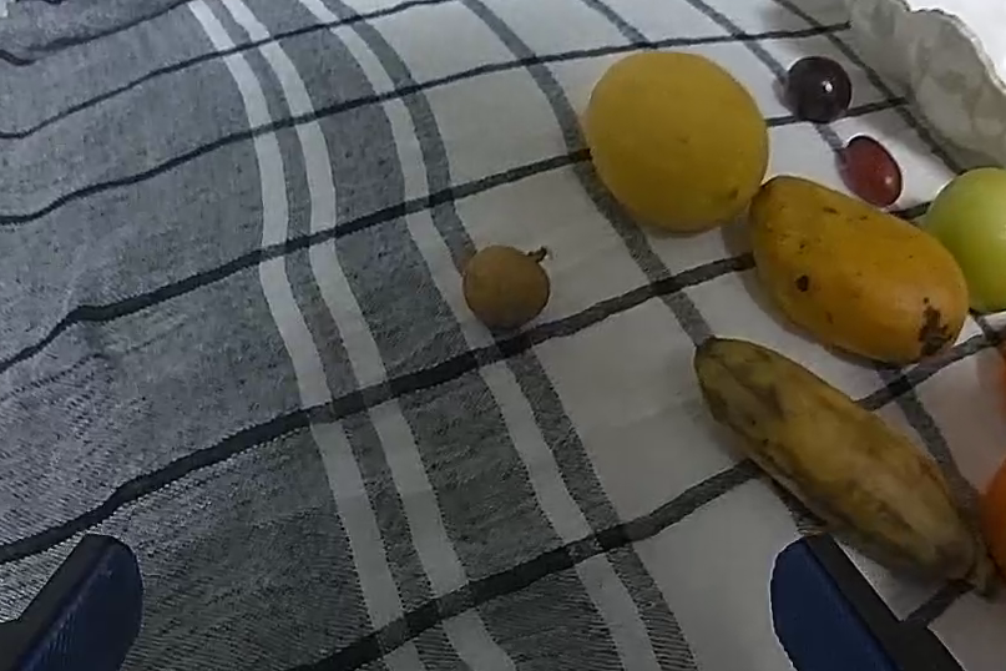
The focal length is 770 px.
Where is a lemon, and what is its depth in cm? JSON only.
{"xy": [676, 136], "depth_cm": 20.7}
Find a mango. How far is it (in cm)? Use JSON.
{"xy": [849, 271], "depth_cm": 19.2}
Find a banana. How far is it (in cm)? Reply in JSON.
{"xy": [876, 490], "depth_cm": 16.0}
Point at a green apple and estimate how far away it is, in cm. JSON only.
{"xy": [987, 215], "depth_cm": 20.1}
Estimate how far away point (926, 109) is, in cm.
25.8
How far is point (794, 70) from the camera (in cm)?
28.1
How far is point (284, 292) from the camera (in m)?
0.223
